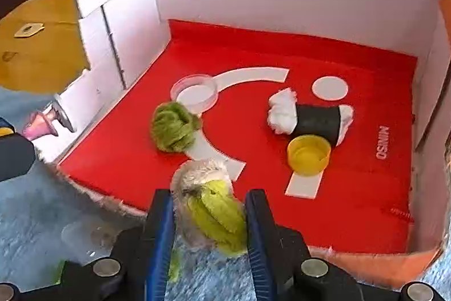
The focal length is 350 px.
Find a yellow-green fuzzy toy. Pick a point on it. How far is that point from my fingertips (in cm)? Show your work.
Where the fingertips would meet: pixel (209, 207), depth ≈ 12.9 cm
Yellow-green fuzzy toy: pixel (173, 125), depth ≈ 25.4 cm
Forward = object depth - fingertip depth = 25.4 - 12.9 = 12.5 cm
Right of the fingertips ≈ -2.5 cm
Down from the fingertips ≈ -2.6 cm
Straight-line distance = √(forward² + right² + down²) = √(12.5² + (-2.5)² + (-2.6)²) = 13.0 cm
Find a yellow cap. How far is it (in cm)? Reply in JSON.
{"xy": [306, 151], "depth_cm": 24.6}
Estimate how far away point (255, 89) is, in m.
0.314
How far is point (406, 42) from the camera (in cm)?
27.3
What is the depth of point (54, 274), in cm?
20.6
